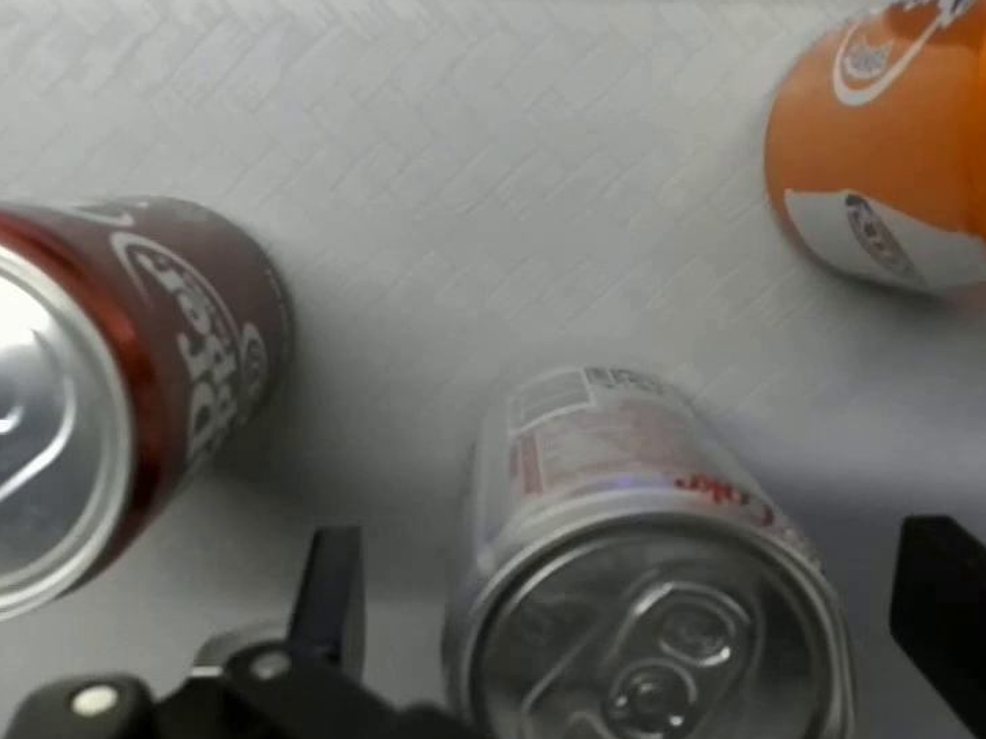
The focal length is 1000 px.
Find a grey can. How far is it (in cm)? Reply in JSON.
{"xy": [643, 649], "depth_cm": 13.4}
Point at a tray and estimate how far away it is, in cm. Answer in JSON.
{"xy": [472, 131], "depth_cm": 21.6}
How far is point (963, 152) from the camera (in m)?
0.129
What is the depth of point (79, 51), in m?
0.215
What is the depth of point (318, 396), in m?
0.232
